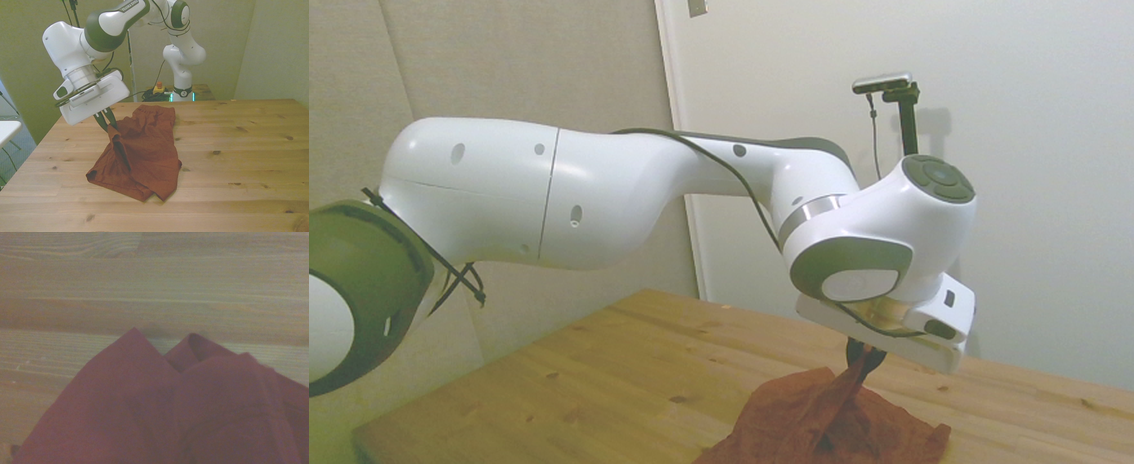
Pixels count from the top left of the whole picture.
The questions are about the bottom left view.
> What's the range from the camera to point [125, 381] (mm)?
Approximately 319 mm.
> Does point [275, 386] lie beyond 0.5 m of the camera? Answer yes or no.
No.
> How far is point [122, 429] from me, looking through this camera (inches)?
Approximately 11.7 in.
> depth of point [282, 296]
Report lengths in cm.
Approximately 31.1 cm.
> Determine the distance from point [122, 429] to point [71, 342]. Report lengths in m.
Approximately 0.108 m.
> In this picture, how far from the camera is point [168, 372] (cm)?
Approximately 31.0 cm.
